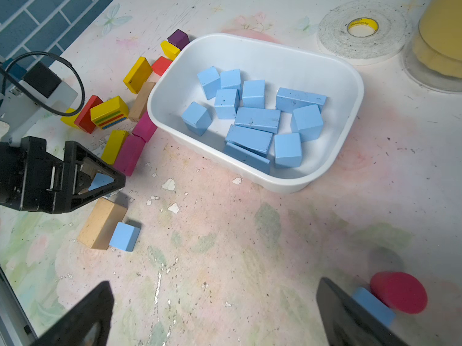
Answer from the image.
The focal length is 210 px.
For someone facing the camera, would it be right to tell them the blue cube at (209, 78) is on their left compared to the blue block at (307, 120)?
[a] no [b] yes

a

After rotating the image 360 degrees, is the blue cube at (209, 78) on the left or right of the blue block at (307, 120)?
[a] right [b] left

b

